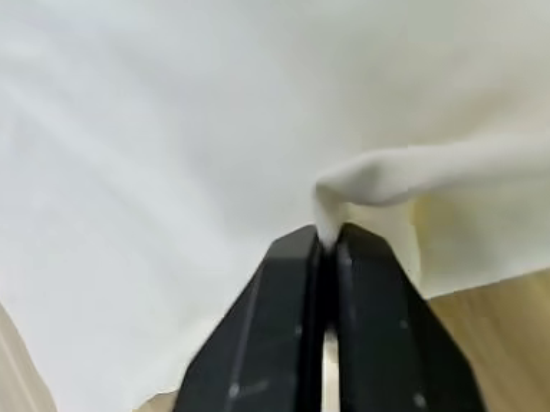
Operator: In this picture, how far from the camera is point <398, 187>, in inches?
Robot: Point <398, 187> sits 3.5 in from the camera.
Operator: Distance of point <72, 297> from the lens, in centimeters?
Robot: The depth of point <72, 297> is 25.3 cm.
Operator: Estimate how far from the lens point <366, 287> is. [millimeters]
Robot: Measured from the camera, point <366, 287> is 69 mm away.
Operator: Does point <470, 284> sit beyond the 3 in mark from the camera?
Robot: Yes
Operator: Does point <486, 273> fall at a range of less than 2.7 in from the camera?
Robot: No
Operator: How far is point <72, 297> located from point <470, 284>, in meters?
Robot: As the crow flies, point <72, 297> to point <470, 284> is 0.223 m.
